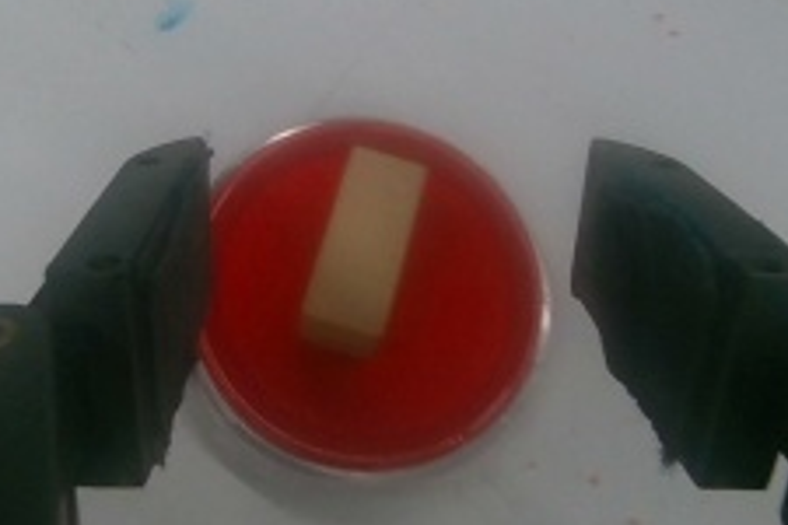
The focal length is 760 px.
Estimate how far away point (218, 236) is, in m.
0.160
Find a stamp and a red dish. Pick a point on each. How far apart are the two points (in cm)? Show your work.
Stamp: at (365, 250), depth ≈ 13.8 cm
Red dish: at (471, 362), depth ≈ 15.6 cm
Gap in the image plane ≈ 3.3 cm
Depth gap = 15.6 - 13.8 = 1.8 cm
Total distance = sqrt(gap in the image plane^2 + depth gap^2) = sqrt(3.3^2 + 1.8^2) = 3.8 cm
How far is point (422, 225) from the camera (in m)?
0.167
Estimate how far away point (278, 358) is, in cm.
15.2
